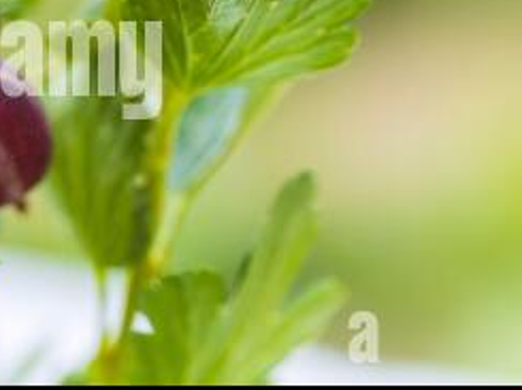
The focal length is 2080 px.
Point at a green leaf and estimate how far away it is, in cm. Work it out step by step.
Location: (241, 314)
Endpoints: (131, 382), (314, 239)
Size in the image = sqrt((314 - 131)^2 + (382 - 239)^2) = 232 px
Real size ≈ 3.0 cm
Distance from the camera = focal length * real size / size in the image = 2080 * 3.0 / 232 = 26.9 cm
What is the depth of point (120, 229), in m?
0.29
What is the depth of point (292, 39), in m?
0.24
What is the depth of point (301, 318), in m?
0.27
